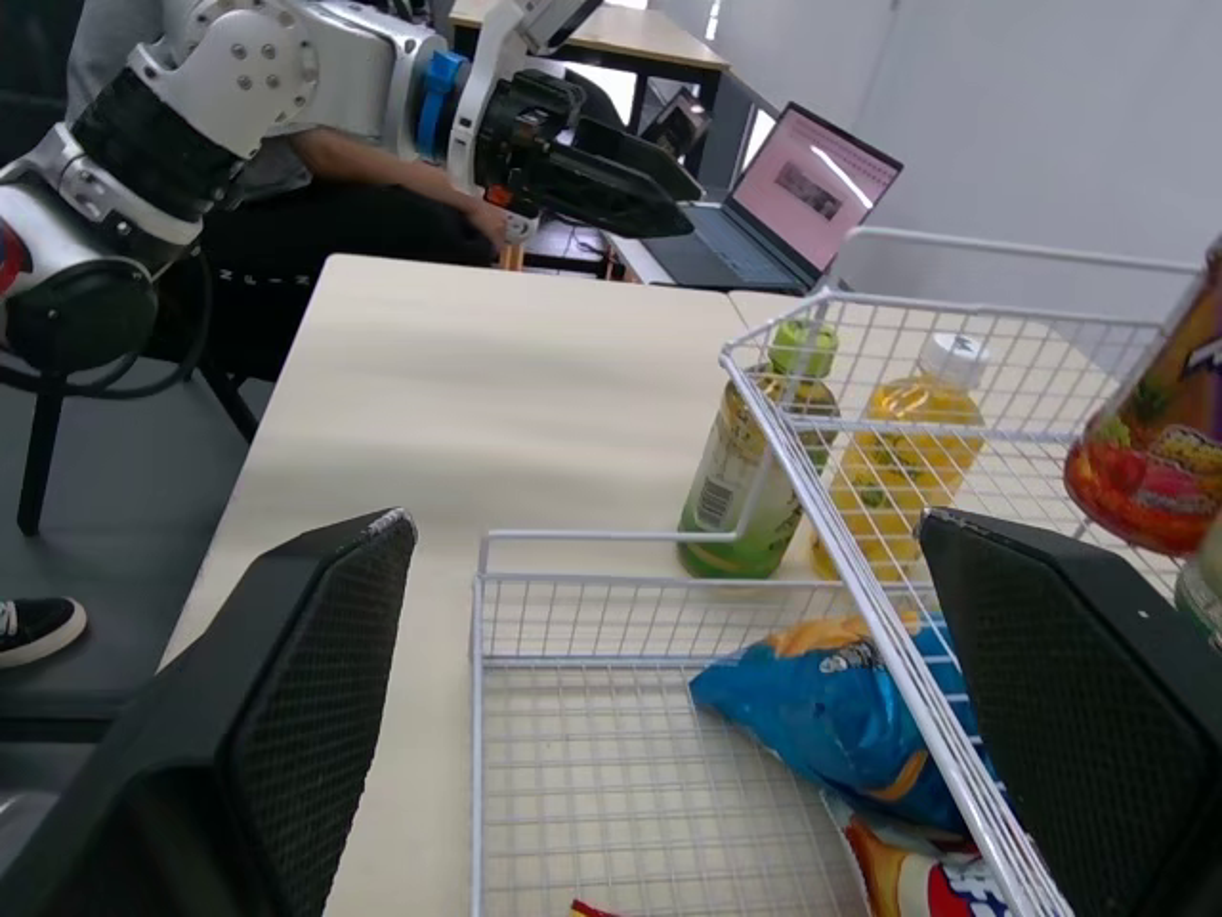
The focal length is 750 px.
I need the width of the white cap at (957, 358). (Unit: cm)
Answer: I'd say 3.2 centimeters.
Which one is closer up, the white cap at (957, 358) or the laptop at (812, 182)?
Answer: That would be the white cap.
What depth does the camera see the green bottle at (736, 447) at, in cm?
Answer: The depth is 40.0 centimeters.
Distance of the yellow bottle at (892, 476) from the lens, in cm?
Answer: That's 40.1 centimeters.
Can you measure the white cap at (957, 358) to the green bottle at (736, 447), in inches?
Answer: approx 4.7 inches
